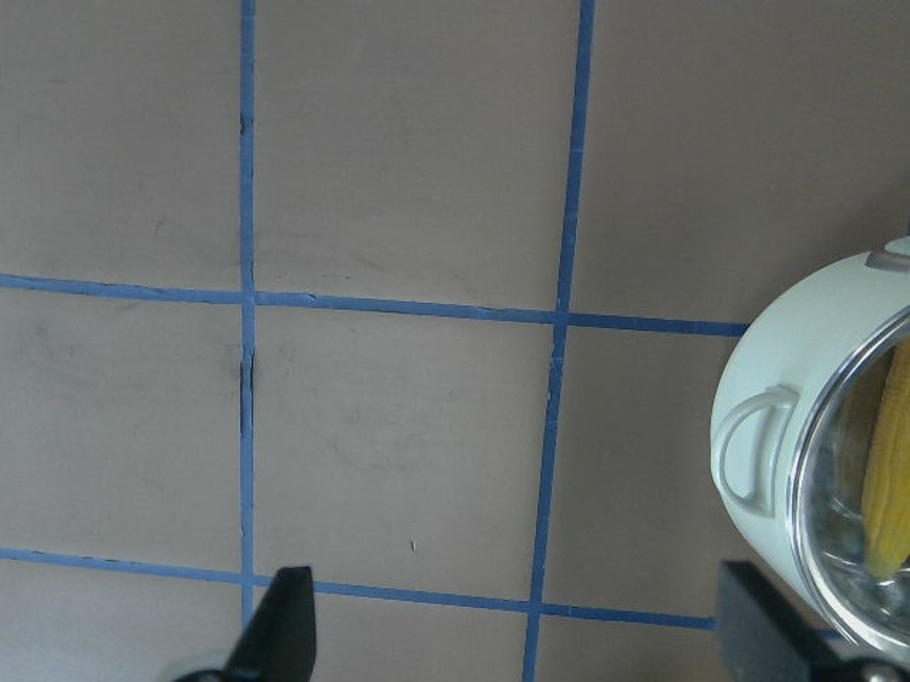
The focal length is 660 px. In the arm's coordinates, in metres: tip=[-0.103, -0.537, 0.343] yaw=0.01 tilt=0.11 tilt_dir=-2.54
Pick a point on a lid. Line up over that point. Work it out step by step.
Lid: at (848, 519)
Going straight down, the gripper lands at: (515, 344)
Offset right in the image ≈ 0.222 m
Offset up in the image ≈ -0.107 m
Image right, in the arm's axes = (cos(yaw), sin(yaw)) = (cos(0.01), sin(0.01)) = (1.000, 0.010)
Image up, in the arm's axes = (-sin(yaw), cos(yaw)) = (-0.010, 1.000)
Move = offset right × image right + offset up × image up = 0.222 × (1.000, 0.010) + (-0.107) × (-0.010, 1.000) = (0.223, -0.105) m
New position = tip + move = (-0.103, -0.537) + (0.223, -0.105) = (0.120, -0.642) m
Length of the move = √(0.223² + (-0.105)²) = 0.246 m
Lined up before moving (within 0.02 m)? 0.246 ≥ 0.02, so no
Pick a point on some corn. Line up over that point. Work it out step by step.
Corn: at (886, 486)
Going straight down, the gripper lands at: (515, 344)
Offset right in the image ≈ 0.237 m
Offset up in the image ≈ -0.079 m
Image right, in the arm's axes = (cos(yaw), sin(yaw)) = (cos(0.01), sin(0.01)) = (1.000, 0.010)
Image up, in the arm's axes = (-sin(yaw), cos(yaw)) = (-0.010, 1.000)
Move = offset right × image right + offset up × image up = 0.237 × (1.000, 0.010) + (-0.079) × (-0.010, 1.000) = (0.238, -0.077) m
New position = tip + move = (-0.103, -0.537) + (0.238, -0.077) = (0.135, -0.614) m
Length of the move = √(0.238² + (-0.077)²) = 0.250 m
Lined up before moving (within 0.02 m)? 0.250 ≥ 0.02, so no
